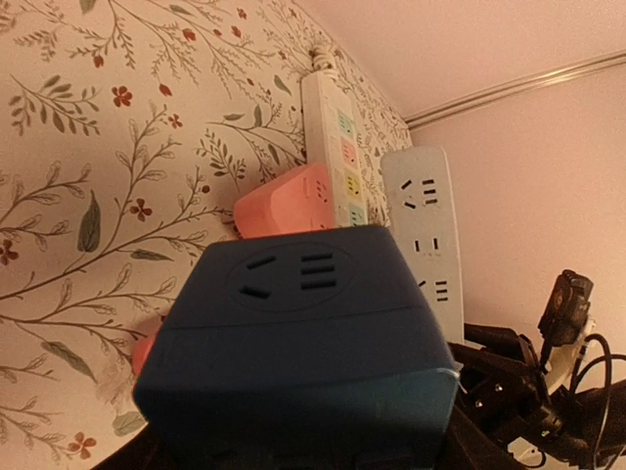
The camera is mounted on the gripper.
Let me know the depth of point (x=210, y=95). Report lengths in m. 0.257 metres
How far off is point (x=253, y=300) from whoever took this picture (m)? 0.070 metres
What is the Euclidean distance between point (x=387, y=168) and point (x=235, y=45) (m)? 0.216 metres
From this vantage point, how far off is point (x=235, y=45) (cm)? 29.9 centimetres
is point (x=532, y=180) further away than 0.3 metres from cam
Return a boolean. true
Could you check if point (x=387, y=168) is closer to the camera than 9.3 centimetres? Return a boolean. false
